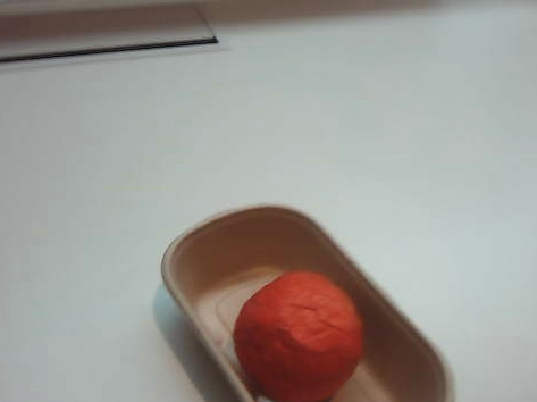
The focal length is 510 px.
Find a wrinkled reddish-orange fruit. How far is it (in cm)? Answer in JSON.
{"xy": [298, 333], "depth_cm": 27.0}
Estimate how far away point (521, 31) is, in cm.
71.0
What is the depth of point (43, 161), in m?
0.432
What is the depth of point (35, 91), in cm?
49.5
